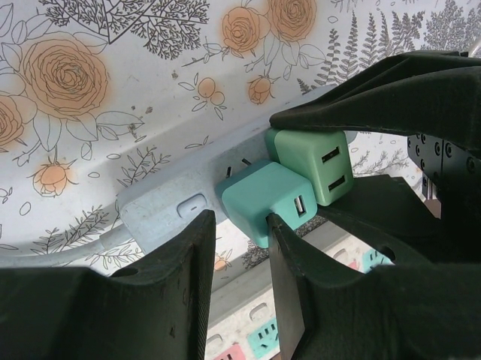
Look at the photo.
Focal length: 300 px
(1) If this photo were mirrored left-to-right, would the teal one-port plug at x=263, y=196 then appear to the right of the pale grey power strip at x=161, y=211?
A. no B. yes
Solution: A
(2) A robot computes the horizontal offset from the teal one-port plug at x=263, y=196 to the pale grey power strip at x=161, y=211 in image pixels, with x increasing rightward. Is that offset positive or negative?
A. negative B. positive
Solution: A
